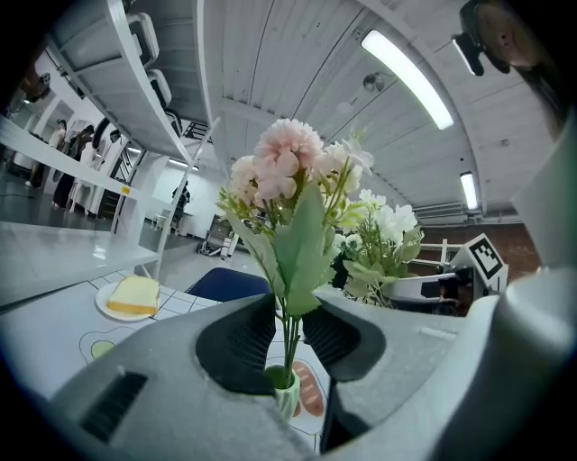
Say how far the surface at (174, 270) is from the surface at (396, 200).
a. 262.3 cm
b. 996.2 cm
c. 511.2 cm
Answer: c.
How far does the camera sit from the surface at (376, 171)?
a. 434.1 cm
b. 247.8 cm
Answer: b.
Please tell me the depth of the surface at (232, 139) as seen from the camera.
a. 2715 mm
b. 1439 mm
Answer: a.
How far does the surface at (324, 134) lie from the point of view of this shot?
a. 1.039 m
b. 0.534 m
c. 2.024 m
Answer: c.
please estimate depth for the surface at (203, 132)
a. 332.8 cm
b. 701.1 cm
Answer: a.
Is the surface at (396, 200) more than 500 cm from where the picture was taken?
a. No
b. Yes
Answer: a.
